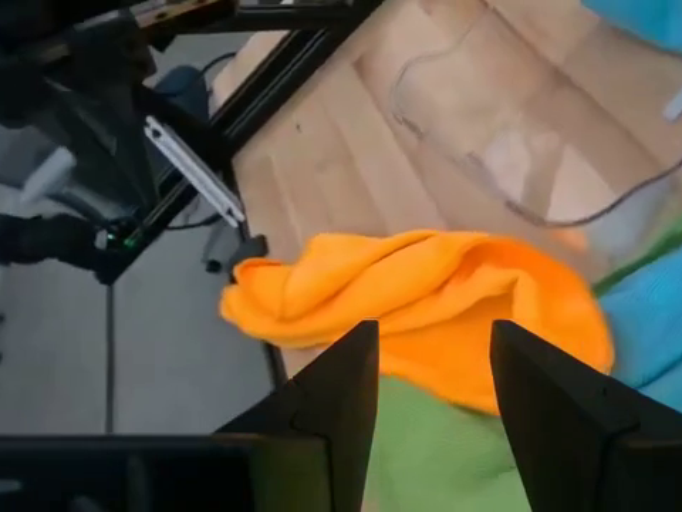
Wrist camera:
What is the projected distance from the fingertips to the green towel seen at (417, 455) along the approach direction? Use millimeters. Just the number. 106
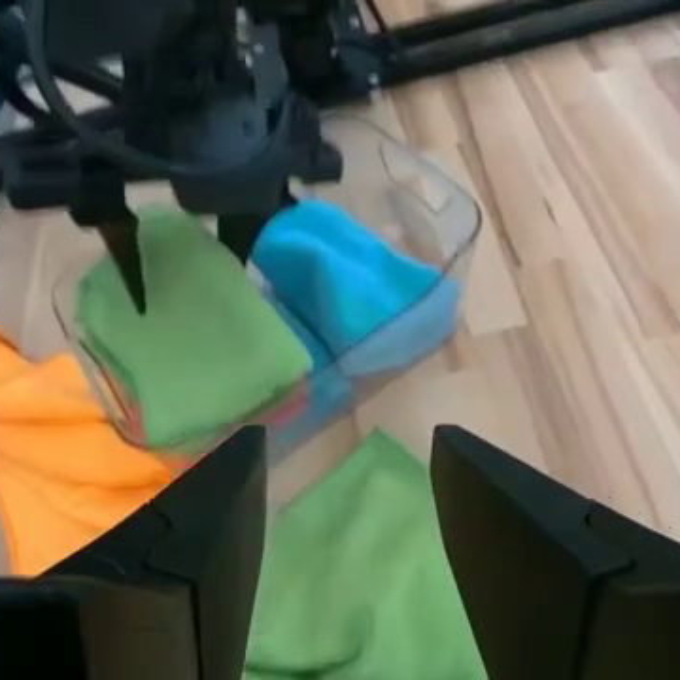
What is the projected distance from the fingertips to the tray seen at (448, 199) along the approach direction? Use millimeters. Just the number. 433
